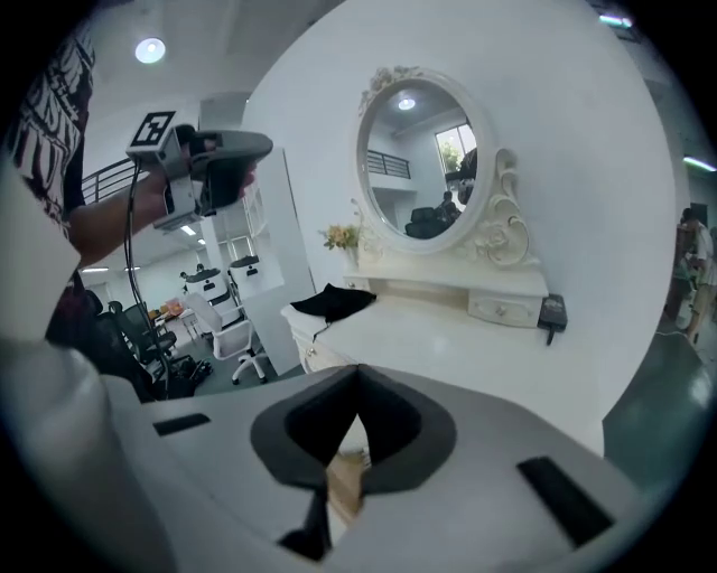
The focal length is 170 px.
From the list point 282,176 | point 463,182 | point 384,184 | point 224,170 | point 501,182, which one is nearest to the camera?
point 224,170

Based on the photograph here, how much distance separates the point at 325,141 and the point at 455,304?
96.4 cm

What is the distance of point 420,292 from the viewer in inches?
22.71

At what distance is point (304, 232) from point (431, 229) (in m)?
1.037

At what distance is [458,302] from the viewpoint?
1.535 feet

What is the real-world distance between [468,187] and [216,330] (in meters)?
1.756

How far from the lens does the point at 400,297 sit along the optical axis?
61.3 cm

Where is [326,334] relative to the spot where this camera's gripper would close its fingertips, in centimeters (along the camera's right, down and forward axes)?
(-8.4, 9.1, 36.3)

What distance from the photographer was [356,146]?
58.2 centimetres

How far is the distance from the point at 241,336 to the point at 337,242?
1.060 m

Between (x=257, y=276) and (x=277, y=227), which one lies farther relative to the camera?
(x=257, y=276)

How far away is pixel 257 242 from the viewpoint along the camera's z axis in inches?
67.77

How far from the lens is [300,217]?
1244mm

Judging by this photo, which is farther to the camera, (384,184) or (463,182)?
(384,184)

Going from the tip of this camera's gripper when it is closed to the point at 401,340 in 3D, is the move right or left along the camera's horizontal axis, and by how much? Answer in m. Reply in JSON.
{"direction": "right", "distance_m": 0.110}

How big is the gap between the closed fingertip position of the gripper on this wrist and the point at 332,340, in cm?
34.7

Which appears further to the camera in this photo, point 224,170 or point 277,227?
point 277,227

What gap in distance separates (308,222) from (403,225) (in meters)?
0.787

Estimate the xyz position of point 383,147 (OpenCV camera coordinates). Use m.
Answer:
(0.099, -0.532, 0.547)

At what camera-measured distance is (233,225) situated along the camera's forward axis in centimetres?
337.1

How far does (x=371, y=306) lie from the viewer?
58.8cm

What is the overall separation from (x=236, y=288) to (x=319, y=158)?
2.075m

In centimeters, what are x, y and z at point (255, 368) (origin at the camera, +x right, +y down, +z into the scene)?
(-97.9, 81.3, 137.5)

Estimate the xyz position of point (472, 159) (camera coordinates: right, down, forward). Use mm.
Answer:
(320, -351, 357)

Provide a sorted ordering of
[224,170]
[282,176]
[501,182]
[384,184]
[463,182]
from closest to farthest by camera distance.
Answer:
[224,170]
[501,182]
[463,182]
[384,184]
[282,176]

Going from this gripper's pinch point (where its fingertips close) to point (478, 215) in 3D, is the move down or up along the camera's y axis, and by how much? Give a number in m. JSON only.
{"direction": "up", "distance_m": 0.240}

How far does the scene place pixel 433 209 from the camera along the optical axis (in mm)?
518
